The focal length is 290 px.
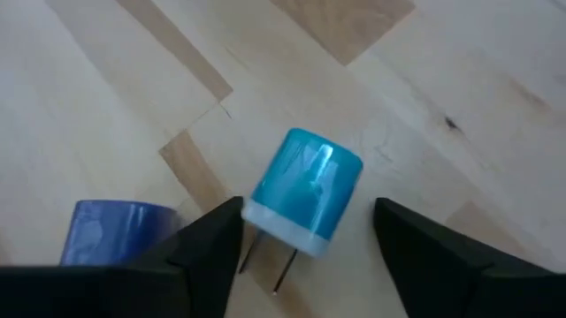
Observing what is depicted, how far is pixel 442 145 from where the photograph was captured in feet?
0.348

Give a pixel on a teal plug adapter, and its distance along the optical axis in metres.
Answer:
(308, 192), 0.078 metres

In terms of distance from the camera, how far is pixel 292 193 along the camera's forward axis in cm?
7.7

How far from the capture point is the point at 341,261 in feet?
0.327

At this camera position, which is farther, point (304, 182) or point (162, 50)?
point (162, 50)

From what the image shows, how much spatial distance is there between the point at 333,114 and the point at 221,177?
50mm

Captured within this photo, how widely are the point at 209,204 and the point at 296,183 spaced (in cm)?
4.5

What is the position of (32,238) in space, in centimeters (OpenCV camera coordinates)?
(-9.8, 3.1, 11.2)

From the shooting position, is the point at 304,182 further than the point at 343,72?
No

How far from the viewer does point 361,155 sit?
0.108 meters

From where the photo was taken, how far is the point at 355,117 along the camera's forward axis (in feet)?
0.367

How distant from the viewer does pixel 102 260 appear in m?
0.079

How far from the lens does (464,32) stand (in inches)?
4.58

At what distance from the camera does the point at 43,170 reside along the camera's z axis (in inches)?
4.67

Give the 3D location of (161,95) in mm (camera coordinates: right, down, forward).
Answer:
(-52, -28, 122)

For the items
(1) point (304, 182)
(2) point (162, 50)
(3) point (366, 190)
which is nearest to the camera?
(1) point (304, 182)

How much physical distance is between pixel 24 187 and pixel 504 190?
0.185 meters
